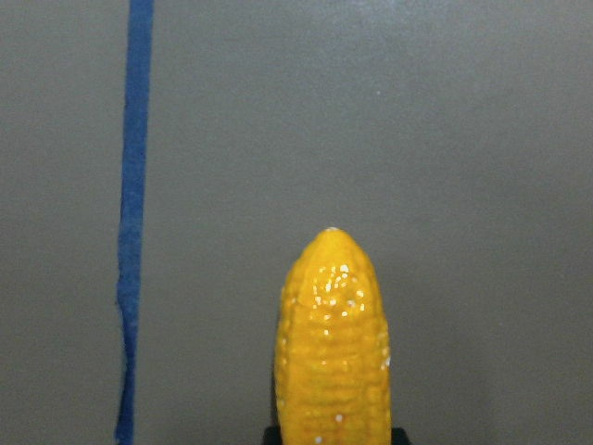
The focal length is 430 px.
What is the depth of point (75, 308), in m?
0.178
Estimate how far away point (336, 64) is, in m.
0.169
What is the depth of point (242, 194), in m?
0.173
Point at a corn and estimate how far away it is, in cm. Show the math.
Pixel: (332, 338)
Opposite edges: (276, 337), (388, 336)
Size in pixels = √((388 − 276)² + (337 − 336)²) = 112 px
True size ≈ 3.7 cm
Depth = focal length × true size ÷ size in pixels = 430 × 3.7 ÷ 112 = 14.2 cm
